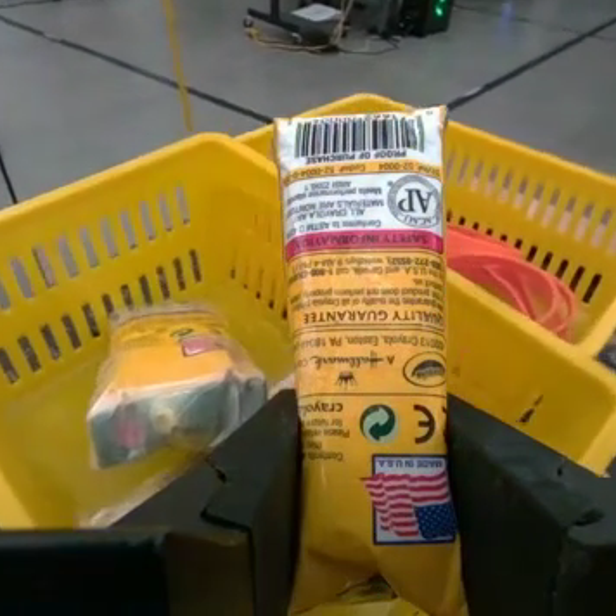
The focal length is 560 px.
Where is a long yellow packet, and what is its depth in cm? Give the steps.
Pixel: (364, 288)
Endpoints: (294, 367), (444, 361)
Size in pixels = √((444 - 294)² + (367 - 361)²) = 150 px
True size ≈ 2.4 cm
Distance = focal length · true size / size in pixels = 560 · 2.4 / 150 = 9.0 cm
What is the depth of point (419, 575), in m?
0.09
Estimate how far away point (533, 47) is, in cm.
409.7
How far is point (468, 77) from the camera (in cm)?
352.9
